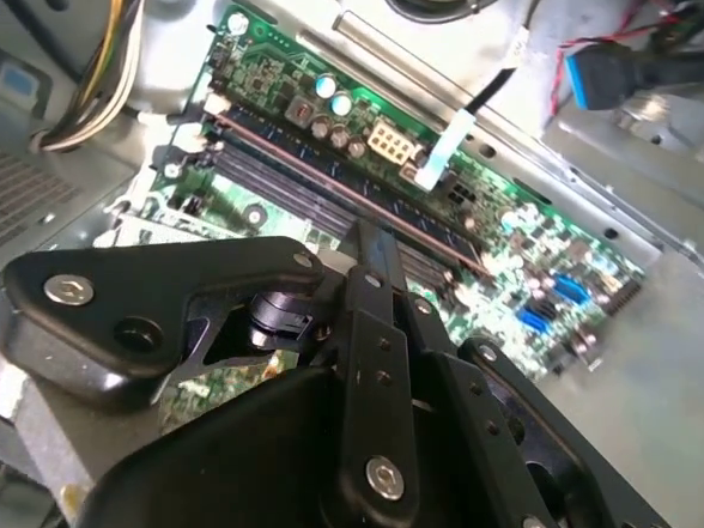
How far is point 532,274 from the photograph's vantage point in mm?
251

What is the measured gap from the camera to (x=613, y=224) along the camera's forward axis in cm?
24.8

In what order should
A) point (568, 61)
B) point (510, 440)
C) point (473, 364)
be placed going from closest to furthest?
point (510, 440) → point (473, 364) → point (568, 61)

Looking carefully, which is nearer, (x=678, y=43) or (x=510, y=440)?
(x=510, y=440)

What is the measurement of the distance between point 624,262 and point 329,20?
7.50 inches

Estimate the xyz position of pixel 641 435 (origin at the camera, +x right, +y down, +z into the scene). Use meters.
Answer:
(0.134, 0.079, 0.218)

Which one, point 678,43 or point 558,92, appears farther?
point 558,92

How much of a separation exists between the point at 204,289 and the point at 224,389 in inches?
8.70

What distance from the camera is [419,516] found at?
0.066 m

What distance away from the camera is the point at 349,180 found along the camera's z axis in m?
0.203

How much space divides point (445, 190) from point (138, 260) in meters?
0.171

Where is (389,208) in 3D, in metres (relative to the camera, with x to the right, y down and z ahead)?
(0.016, -0.024, 0.205)

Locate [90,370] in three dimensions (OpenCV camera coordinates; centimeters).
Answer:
(-3.5, 1.4, 6.3)

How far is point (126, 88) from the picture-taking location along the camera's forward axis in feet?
0.674

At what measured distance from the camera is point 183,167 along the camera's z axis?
0.728ft

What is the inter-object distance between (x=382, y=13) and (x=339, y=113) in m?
0.048

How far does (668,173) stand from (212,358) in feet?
0.466

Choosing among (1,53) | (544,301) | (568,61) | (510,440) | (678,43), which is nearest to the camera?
(510,440)

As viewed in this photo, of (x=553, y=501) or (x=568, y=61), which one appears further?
(x=568, y=61)

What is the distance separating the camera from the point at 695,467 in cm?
19.1

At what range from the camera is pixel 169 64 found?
8.25 inches

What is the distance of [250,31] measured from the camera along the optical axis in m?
0.196

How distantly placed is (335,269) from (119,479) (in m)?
0.082
